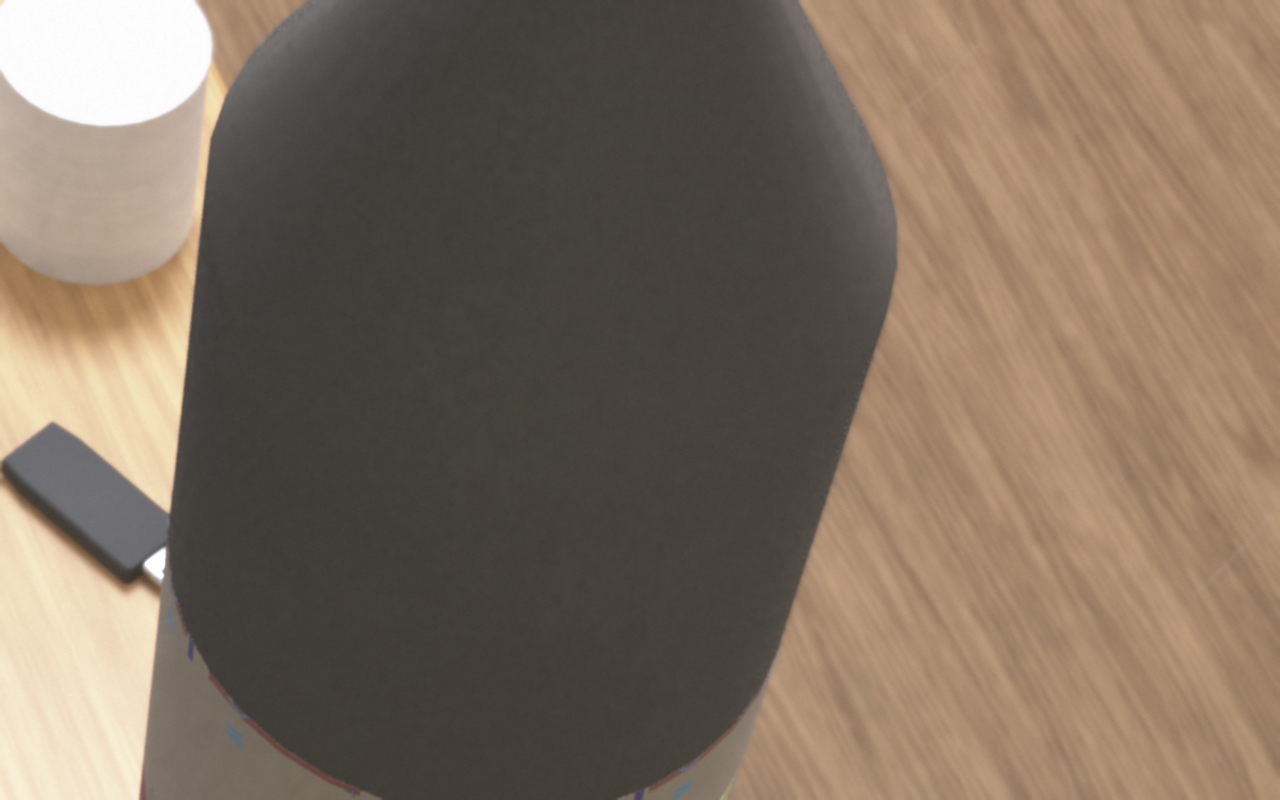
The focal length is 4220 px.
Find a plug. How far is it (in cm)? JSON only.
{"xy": [90, 502], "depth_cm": 76.8}
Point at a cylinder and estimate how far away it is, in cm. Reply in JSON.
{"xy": [100, 133], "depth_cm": 76.8}
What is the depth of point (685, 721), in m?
0.565
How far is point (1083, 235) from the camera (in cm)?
204.2
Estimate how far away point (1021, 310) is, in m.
2.008
